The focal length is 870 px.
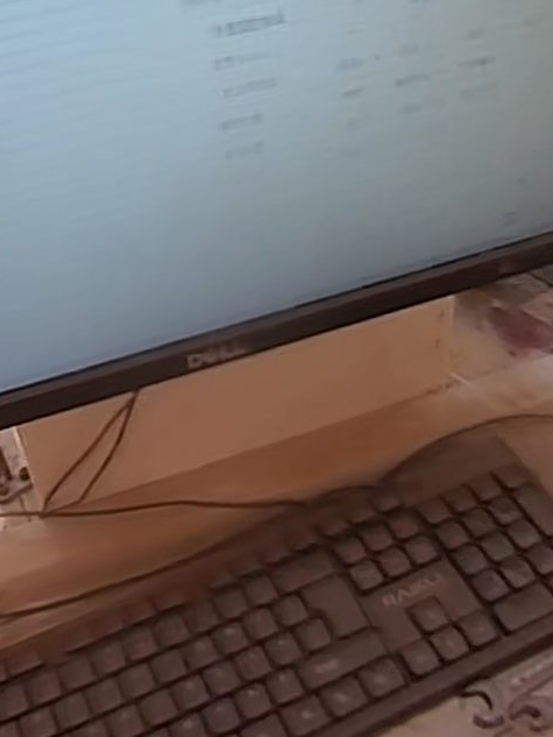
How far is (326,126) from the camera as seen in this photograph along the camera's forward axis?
0.353m

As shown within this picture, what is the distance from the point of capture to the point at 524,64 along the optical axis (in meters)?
0.374

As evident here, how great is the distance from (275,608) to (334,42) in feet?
0.992

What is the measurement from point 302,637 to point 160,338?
19.6 centimetres

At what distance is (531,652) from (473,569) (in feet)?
0.180

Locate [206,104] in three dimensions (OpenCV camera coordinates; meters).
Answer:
(-0.027, -0.100, 0.332)

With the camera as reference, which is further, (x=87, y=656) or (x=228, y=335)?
(x=87, y=656)

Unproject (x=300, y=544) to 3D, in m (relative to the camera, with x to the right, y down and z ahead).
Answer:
(0.014, 0.106, 0.517)

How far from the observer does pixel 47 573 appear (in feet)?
1.762

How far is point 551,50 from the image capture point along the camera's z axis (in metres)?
0.376

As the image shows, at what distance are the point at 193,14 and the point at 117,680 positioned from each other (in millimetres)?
337

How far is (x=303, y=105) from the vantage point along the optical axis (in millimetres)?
344

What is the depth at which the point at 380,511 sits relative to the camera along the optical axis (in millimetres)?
532

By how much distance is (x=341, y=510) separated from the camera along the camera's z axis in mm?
536

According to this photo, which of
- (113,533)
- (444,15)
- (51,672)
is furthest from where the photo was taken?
(113,533)

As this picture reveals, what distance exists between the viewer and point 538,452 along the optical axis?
2.043 feet

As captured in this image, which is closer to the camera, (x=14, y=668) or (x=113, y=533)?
(x=14, y=668)

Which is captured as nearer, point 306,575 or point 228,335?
point 228,335

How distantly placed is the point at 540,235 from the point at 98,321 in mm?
214

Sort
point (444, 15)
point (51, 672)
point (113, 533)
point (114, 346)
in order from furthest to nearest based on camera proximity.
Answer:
point (113, 533) → point (51, 672) → point (114, 346) → point (444, 15)

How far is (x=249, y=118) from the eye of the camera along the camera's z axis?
340mm

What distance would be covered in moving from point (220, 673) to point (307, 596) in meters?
0.067

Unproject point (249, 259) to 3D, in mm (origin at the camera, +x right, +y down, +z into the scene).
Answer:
(-12, -48, 384)
